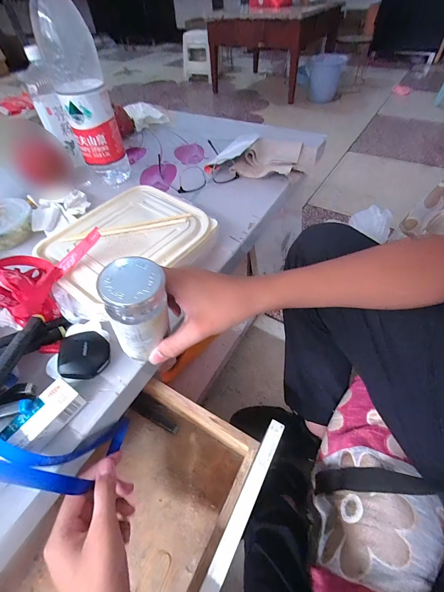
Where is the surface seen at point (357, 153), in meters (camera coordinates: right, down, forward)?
(0.763, -0.805, 1.579)

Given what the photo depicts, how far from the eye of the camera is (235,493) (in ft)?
1.073

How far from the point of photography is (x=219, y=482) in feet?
1.306

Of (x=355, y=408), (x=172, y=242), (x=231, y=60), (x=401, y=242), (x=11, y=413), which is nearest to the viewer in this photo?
(x=11, y=413)

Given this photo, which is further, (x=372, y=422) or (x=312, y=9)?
(x=312, y=9)

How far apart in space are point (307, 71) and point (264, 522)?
2.626m

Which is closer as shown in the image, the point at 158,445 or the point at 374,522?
the point at 374,522

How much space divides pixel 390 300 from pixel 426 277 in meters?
0.041

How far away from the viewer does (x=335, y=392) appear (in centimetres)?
48.6

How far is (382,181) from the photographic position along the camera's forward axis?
4.754ft

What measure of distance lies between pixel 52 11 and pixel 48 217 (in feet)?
0.949

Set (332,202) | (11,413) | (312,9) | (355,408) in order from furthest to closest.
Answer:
(312,9) → (332,202) → (355,408) → (11,413)

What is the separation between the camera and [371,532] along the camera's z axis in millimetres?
337

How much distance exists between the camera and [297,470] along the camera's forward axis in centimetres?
57.5

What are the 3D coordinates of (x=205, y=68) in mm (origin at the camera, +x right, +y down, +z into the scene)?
(-124, -1690, 2081)

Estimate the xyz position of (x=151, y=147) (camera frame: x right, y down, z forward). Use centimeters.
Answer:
(-17.4, -36.9, 69.7)

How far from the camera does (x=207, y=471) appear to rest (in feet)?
1.329

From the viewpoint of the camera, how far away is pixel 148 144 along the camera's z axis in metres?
0.706

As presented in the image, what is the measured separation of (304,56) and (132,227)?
2.371 meters

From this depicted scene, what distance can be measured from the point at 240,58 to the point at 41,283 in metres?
2.699

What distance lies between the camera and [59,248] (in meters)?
0.399

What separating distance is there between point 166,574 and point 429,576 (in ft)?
0.976

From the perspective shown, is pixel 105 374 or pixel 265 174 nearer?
pixel 105 374
